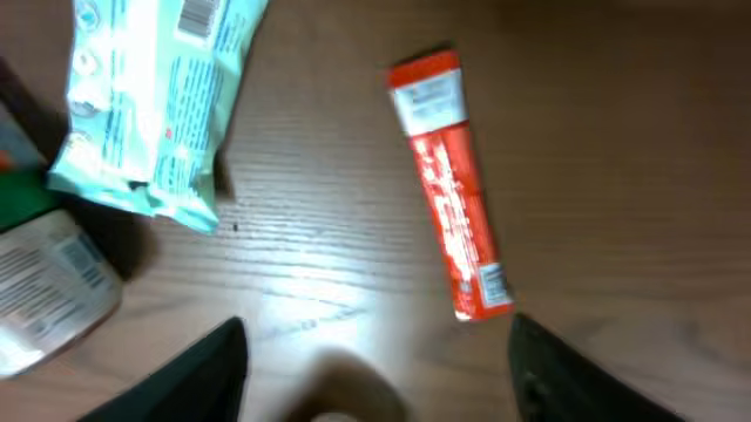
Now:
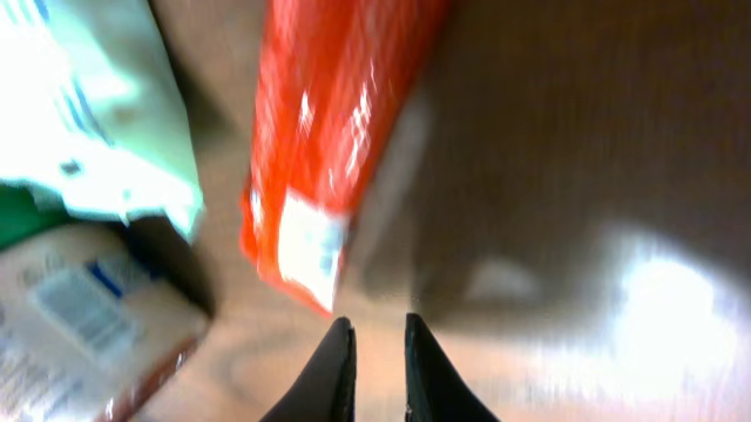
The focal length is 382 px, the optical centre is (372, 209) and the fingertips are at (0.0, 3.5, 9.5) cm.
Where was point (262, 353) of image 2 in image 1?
[147, 316]
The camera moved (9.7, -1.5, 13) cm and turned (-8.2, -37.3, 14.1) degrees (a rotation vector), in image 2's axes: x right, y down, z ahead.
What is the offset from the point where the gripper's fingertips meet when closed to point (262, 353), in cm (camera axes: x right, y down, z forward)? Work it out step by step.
Same point in image 1: (147, 316)
Lens distortion: small
Without the rotation = (147, 316) rotated by (8.2, 37.3, -14.1) degrees = (439, 264)
Shift in x = 439 - 262 = 177 px
Pixels from centre = 439 - 372 = 67 px
Depth = (focal length * move right - pixels from centre * move ahead) / shift = (382 * 9.7 - 67 * 13) / 177 = (3705.4 - 871) / 177 = 2834.4 / 177 = 16.0 cm
Right of the camera = (x - centre x) * depth / focal length = (262 - 372) * 16.0 / 382 = -4.6 cm
Down from the camera = (y - centre y) * depth / focal length = (353 - 209) * 16.0 / 382 = 6.0 cm
Offset = (right, down, depth) - fingertips = (-4.6, 6.0, 16.0) - (0.0, 3.5, 9.5) = (-4.6, 2.5, 6.5) cm
Between the fingers? no
